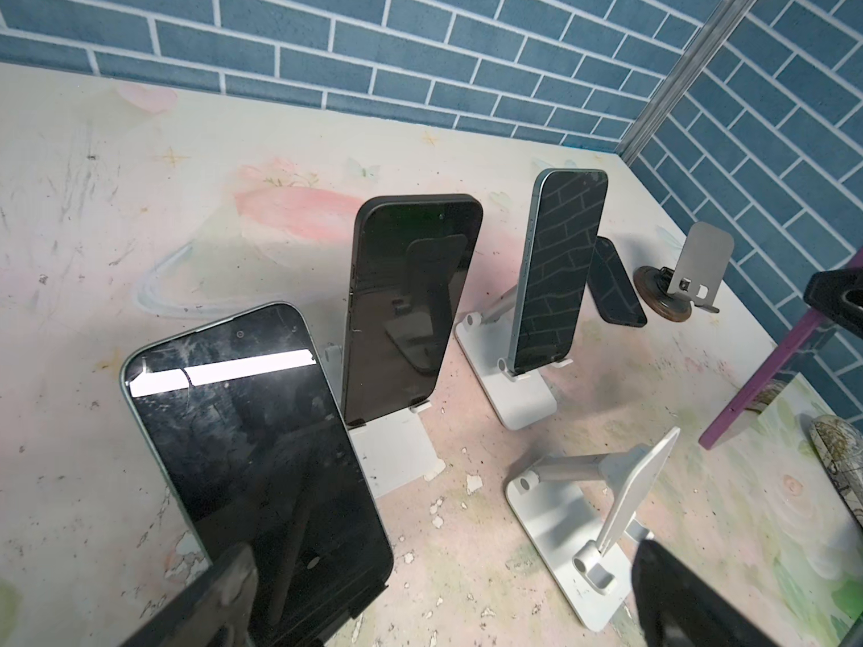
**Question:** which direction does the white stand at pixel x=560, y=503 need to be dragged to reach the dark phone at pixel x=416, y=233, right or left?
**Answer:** left

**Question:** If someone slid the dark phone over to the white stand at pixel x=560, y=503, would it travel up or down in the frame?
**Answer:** down

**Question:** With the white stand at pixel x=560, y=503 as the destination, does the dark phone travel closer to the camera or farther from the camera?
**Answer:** farther

